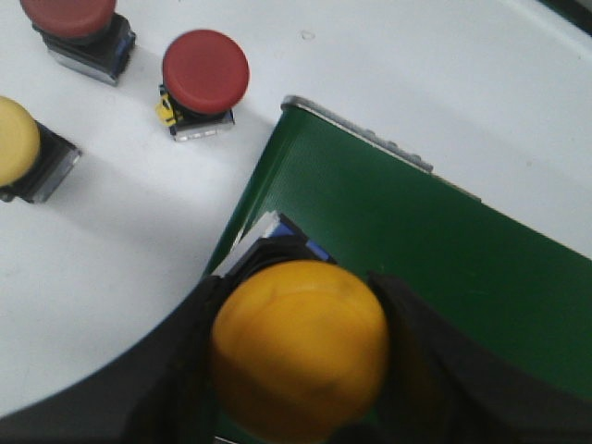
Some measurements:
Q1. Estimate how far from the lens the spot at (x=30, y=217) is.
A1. 9.8 inches.

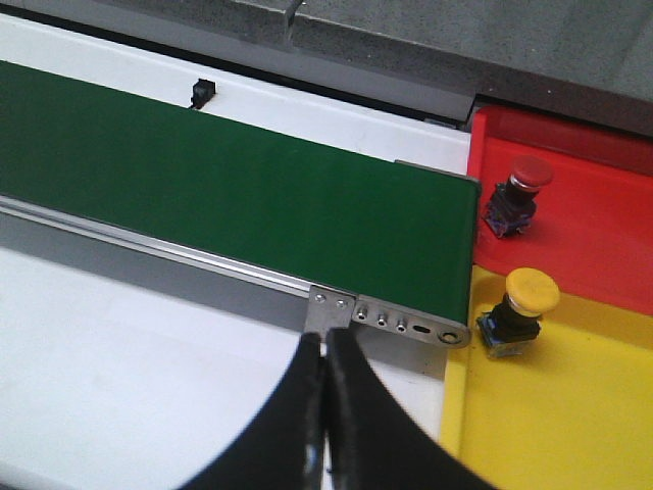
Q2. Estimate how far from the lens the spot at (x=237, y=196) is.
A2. 15.6 inches.

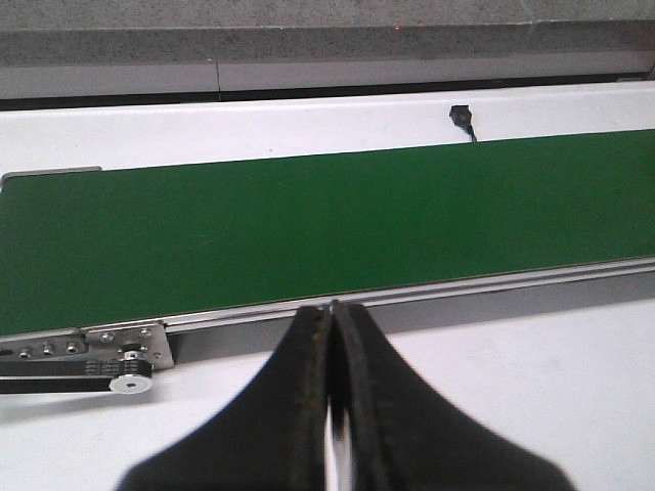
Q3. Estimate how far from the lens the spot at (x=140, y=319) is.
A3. 13.4 inches.

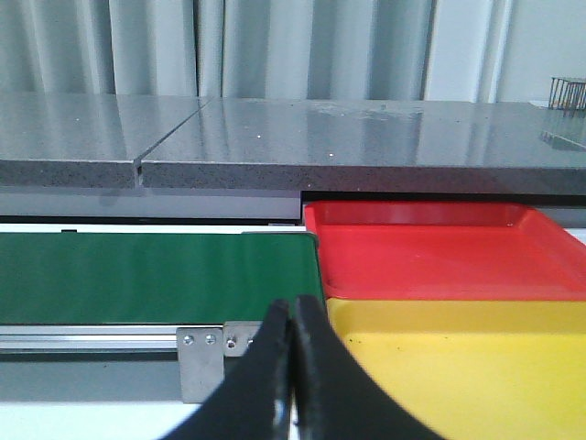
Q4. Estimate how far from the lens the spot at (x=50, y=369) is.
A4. 14.8 inches.

